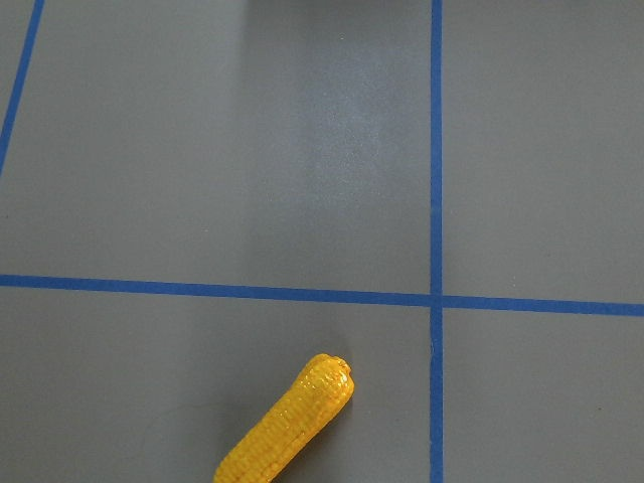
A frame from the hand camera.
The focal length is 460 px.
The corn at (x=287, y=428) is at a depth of 326 mm.
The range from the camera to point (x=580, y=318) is 376 mm.
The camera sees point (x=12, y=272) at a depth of 401 mm.
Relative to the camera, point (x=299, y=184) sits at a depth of 410 mm.
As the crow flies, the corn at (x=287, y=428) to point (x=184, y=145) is 259 mm.
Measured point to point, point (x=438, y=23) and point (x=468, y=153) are 135 mm apart.
